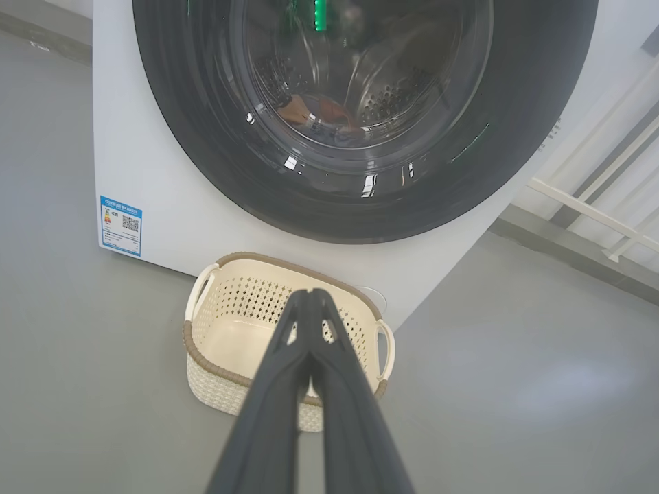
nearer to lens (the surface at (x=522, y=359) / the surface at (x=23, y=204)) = the surface at (x=23, y=204)
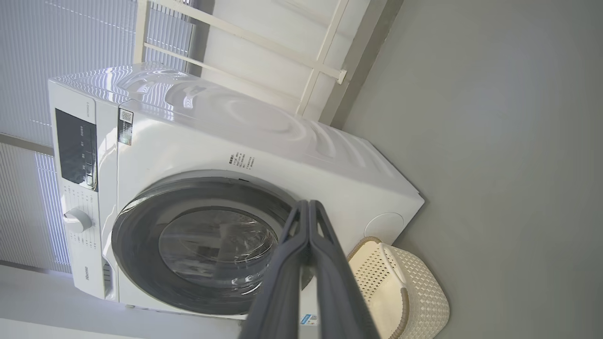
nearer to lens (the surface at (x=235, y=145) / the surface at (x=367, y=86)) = the surface at (x=235, y=145)
